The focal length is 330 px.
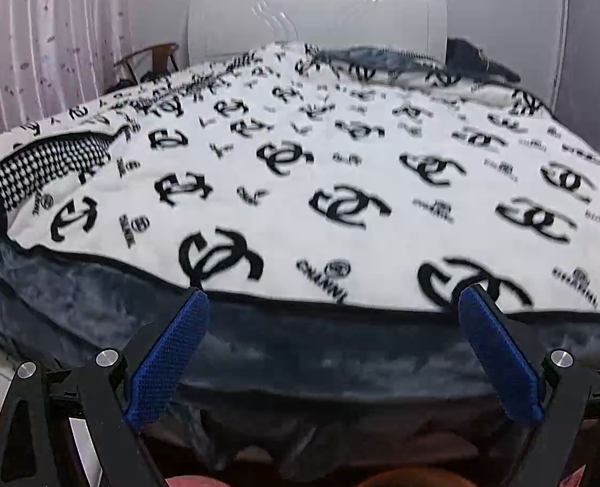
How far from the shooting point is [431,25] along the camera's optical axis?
5.453 ft

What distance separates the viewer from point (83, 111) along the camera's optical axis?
3.135 feet

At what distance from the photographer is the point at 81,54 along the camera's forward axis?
4.736 feet

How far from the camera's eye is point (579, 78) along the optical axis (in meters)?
1.54

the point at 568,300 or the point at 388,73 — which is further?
the point at 388,73

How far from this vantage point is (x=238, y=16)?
1.79 metres

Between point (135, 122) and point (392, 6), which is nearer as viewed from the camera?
point (135, 122)

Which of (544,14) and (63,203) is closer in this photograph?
(63,203)

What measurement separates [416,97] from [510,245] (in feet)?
2.13

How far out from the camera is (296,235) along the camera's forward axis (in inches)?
15.10

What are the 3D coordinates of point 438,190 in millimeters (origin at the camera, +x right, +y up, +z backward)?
(204, 76, -450)

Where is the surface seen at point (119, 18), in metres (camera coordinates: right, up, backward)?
(-1.444, 1.610, -1.766)

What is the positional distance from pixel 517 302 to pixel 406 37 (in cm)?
206.4

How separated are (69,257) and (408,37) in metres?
2.16

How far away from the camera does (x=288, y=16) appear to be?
176.8 cm

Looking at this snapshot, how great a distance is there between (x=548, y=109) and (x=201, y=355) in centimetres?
105.9

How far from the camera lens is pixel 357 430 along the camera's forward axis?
28.2cm

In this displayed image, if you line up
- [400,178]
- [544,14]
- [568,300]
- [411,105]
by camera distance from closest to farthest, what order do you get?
[568,300] → [400,178] → [411,105] → [544,14]

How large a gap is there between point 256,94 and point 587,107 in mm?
2338

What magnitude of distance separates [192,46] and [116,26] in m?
0.68

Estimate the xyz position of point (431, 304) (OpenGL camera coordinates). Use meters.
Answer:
(0.122, -0.060, -0.288)

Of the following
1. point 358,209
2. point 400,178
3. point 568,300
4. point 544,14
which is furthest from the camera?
point 544,14

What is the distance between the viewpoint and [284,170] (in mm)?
533
